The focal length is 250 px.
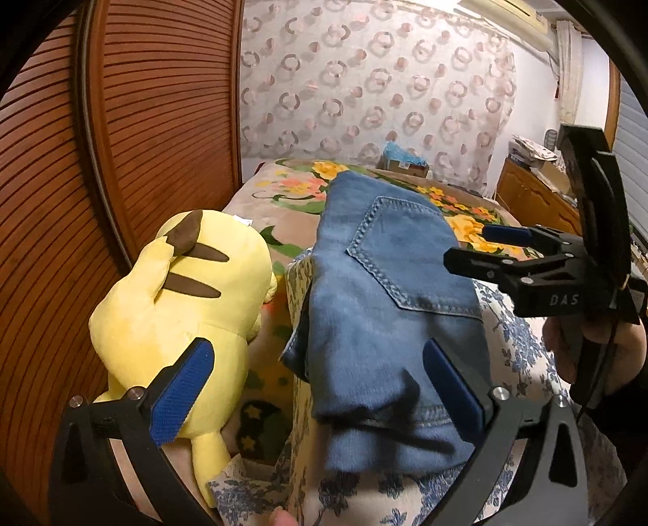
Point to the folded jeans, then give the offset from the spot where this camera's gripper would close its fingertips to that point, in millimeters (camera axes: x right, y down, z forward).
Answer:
(389, 316), offset (46, -7, 21)

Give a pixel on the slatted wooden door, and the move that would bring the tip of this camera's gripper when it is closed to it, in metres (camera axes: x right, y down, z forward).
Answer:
(122, 142), offset (-0.380, -0.287, 0.198)

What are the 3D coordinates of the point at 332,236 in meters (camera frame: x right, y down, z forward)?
(0.013, -0.028, 0.205)

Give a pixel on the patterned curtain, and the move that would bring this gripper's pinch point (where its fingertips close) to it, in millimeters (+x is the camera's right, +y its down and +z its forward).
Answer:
[365,81], offset (342, -1390, 1258)

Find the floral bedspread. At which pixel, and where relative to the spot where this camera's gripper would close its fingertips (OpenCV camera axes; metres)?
[292, 186], offset (-0.095, -0.359, 0.788)

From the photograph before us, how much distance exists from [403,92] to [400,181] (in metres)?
0.909

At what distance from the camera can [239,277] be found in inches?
14.88

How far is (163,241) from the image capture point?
303 millimetres

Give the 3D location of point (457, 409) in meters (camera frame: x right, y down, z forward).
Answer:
(0.051, 0.050, 0.070)

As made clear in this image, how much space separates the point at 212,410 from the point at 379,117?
6.384 ft

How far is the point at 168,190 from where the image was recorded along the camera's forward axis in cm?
53.9

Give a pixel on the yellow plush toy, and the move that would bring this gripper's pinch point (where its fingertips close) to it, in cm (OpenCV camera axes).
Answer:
(178,300), offset (-18.8, 0.4, 17.4)

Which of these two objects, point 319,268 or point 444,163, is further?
point 444,163

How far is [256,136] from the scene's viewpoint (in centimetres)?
171.4

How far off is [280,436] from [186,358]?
331mm

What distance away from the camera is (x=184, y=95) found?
1.576 feet

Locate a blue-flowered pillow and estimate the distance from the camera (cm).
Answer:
(523, 364), 17.5 cm

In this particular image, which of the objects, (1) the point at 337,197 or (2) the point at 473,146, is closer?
(1) the point at 337,197

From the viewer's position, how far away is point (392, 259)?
0.625 feet

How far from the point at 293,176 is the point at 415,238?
0.903m

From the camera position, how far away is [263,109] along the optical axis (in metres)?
1.568

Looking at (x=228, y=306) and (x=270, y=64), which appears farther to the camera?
(x=270, y=64)

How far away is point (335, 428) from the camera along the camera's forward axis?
4.10 inches
